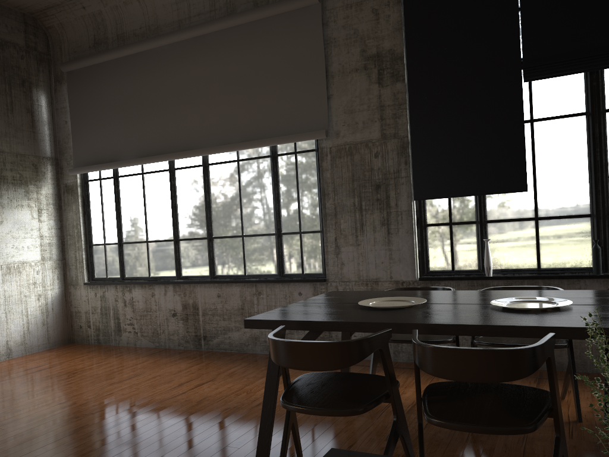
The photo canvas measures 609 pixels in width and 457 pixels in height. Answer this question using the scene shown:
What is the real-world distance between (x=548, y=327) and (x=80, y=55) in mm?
8040

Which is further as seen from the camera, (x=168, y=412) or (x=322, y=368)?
(x=168, y=412)

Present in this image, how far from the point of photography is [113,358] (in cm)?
736

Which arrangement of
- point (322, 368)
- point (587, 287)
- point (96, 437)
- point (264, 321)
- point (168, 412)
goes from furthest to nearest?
point (587, 287) > point (168, 412) > point (96, 437) > point (264, 321) > point (322, 368)

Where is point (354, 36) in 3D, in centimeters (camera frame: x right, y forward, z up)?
(60, 629, 249)

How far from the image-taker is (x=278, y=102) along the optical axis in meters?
6.75

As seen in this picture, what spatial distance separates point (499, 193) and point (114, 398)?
15.1 ft

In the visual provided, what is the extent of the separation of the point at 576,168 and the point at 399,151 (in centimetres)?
186

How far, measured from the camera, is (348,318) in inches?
141

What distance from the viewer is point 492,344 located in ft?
14.1

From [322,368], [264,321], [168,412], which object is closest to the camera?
[322,368]

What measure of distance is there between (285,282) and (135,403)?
7.84 feet

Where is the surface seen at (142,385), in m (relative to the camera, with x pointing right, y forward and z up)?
(-1.81, 5.88, -1.57)

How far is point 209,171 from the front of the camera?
7446 millimetres

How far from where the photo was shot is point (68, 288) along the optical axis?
8687mm

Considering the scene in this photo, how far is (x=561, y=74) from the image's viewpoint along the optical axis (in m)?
5.35

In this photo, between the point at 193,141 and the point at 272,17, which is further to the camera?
the point at 193,141

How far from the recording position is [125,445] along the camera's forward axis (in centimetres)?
417

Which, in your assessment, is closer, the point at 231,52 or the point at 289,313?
the point at 289,313

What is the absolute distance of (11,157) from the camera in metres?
7.89

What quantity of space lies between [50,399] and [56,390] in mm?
344

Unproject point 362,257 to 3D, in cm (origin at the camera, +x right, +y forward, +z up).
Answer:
(70, 639, -15)

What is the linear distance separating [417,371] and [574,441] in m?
1.59
